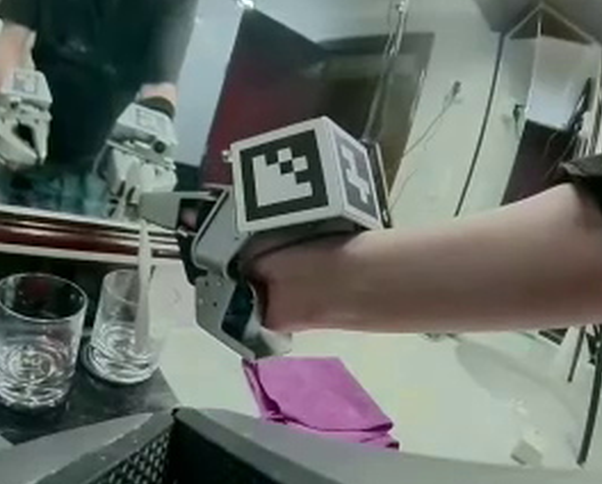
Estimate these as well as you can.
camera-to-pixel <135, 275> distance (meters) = 0.329
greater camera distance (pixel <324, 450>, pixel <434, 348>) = pixel <434, 348>
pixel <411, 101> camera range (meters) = 1.822
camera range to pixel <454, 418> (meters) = 0.494
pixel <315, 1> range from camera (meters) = 1.931
